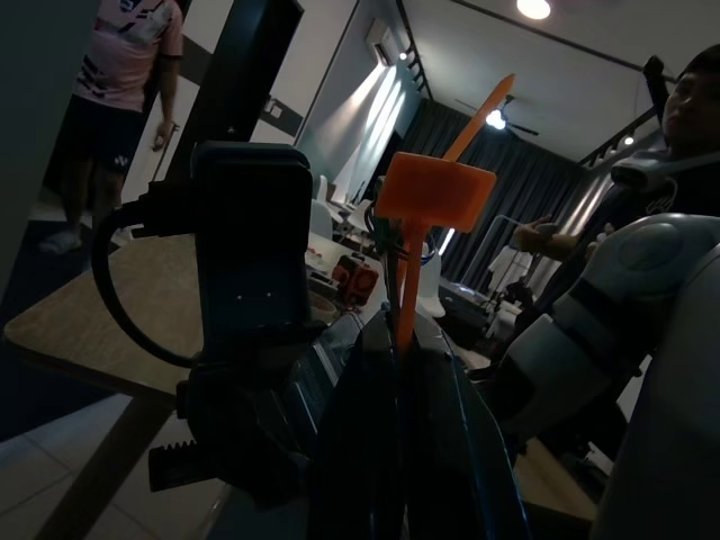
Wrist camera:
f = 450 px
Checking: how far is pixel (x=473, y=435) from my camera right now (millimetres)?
Pixel (x=473, y=435) sits about 69 mm away.
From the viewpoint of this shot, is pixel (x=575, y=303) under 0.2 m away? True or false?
False.
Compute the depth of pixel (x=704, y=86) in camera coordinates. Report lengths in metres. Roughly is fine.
Around 0.92 m.
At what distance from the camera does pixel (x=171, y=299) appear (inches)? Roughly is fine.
I'd say 23 in.
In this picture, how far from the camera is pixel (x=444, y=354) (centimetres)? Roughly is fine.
Its depth is about 8 cm.
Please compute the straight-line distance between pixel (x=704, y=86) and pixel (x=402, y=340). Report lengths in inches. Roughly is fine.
approx 46 in
